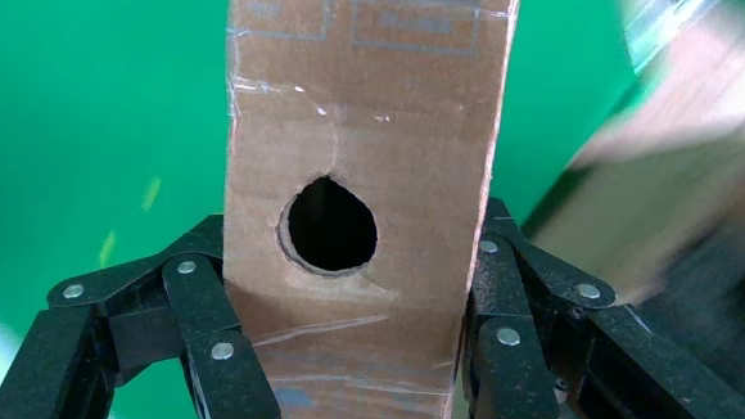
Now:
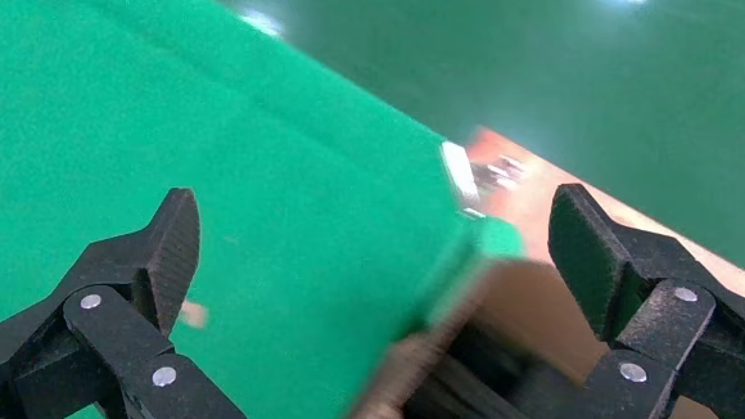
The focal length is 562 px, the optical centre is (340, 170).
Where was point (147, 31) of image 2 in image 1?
out of view
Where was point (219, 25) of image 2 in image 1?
out of view
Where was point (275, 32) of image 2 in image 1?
out of view
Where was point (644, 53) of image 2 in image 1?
out of view
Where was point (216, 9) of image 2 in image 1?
out of view
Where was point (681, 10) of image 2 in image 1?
out of view
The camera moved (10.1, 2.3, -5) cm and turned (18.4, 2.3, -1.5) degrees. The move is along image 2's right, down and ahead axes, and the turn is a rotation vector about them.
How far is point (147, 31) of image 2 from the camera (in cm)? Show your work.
Same point in image 1: out of view, so can't triangulate
Depth ≈ 61.0 cm
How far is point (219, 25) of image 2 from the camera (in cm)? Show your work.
Same point in image 1: out of view, so can't triangulate
Depth ≈ 60.9 cm
